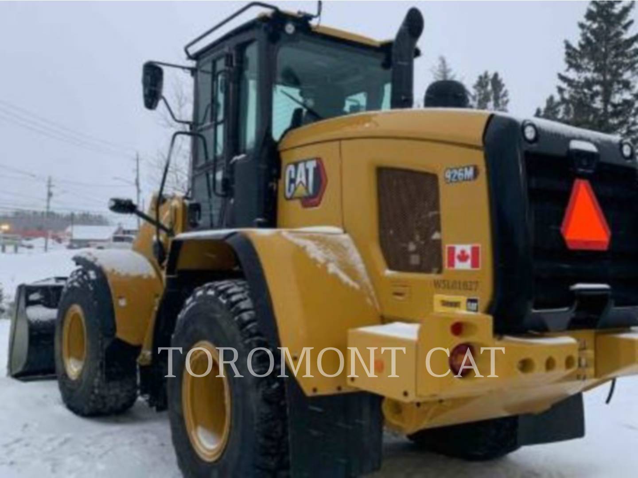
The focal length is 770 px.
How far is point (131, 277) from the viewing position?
19.3ft

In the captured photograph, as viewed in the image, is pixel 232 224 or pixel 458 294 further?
pixel 232 224

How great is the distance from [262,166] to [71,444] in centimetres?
237

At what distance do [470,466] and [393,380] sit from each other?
7.02 feet

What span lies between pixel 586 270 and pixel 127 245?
4.89 meters

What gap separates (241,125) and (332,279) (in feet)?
5.22

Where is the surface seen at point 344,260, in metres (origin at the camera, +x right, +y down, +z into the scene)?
(0.13, 0.11, 3.84)

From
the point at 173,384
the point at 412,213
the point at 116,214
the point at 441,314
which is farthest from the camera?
the point at 116,214

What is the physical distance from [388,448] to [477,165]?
106 inches

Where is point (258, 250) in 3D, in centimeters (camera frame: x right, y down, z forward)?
(-30, 6, 384)

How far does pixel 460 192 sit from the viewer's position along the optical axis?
3.49 m

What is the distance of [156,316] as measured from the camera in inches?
206

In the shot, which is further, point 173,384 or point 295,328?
point 173,384

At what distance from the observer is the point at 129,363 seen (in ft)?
19.3

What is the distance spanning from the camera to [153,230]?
6355 millimetres

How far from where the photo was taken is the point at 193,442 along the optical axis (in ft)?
14.2

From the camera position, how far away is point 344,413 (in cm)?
367

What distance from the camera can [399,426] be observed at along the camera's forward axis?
376 centimetres

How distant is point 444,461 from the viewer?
16.9 ft

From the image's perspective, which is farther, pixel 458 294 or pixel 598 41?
pixel 598 41

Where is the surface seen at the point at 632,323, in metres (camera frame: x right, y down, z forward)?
(1.60, 0.43, 3.92)

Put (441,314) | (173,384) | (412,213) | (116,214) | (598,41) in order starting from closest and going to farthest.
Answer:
(441,314)
(412,213)
(173,384)
(116,214)
(598,41)

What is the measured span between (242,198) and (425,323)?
77.1 inches
